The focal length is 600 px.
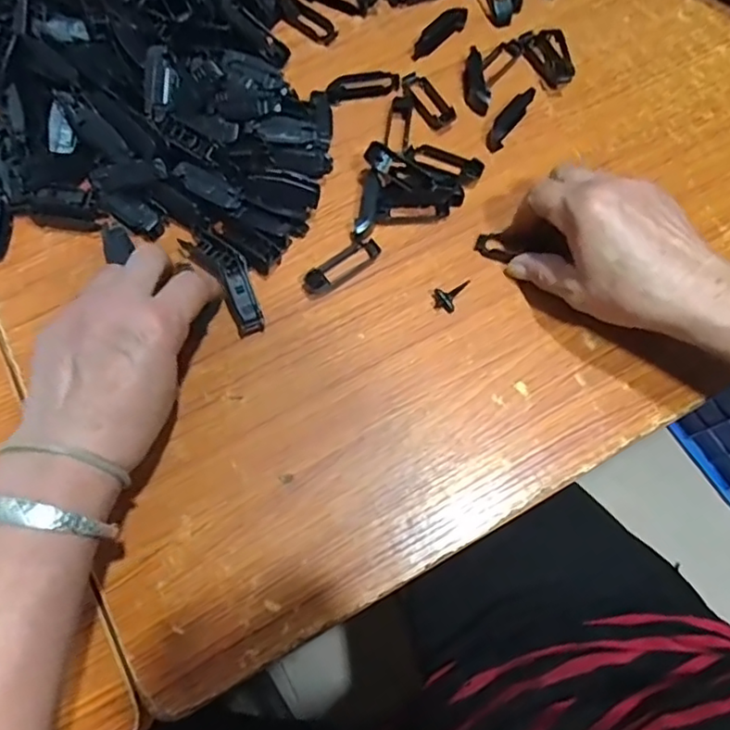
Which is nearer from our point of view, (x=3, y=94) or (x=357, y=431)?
(x=357, y=431)

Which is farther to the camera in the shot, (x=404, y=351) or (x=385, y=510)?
(x=404, y=351)

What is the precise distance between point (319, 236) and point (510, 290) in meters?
0.137

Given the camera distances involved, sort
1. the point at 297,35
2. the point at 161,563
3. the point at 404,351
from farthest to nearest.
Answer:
the point at 297,35 → the point at 404,351 → the point at 161,563

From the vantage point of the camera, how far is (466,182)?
42.5cm

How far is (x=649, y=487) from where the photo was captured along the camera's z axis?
93.3 centimetres

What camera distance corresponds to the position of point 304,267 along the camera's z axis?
16.07 inches

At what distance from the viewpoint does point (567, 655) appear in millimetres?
375

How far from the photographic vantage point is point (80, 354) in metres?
0.299

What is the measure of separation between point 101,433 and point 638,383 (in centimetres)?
31.8

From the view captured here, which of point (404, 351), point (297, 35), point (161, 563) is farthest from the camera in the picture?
point (297, 35)

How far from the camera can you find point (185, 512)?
1.155 ft

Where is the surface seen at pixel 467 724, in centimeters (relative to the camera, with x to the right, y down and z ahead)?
(6.1, 21.6, 35.6)

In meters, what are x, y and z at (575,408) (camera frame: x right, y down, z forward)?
(0.133, 0.027, 0.374)

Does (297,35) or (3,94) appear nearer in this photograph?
(3,94)

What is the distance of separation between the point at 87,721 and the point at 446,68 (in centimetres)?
49.7

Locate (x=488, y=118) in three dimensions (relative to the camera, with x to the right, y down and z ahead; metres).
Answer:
(0.092, -0.184, 0.443)

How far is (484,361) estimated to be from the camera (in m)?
0.387

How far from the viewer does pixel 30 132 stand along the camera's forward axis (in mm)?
412

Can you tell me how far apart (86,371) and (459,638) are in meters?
0.317

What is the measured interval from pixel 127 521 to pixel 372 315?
0.646 feet

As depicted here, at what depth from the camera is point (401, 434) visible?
14.57 inches

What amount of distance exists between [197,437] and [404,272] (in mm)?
174
